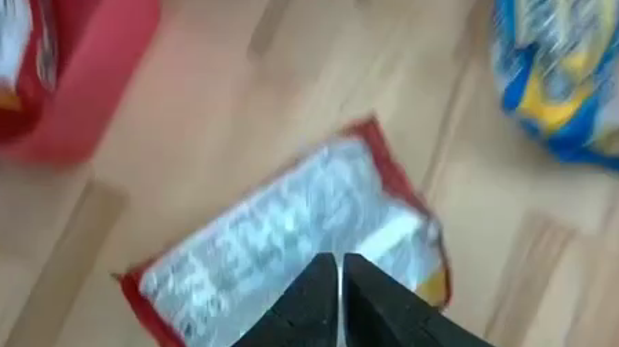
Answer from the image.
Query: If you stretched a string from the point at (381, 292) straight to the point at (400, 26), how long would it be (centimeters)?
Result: roughly 21.3 cm
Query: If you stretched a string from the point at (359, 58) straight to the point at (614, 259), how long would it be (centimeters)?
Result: roughly 17.9 cm
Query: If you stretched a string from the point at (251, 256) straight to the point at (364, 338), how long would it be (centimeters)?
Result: roughly 11.6 cm
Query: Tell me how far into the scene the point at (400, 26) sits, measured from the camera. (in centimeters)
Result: Roughly 26.1 cm.
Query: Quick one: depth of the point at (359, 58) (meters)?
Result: I'd estimate 0.254 m.
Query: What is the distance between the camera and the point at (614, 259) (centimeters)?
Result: It's about 24.4 cm away.
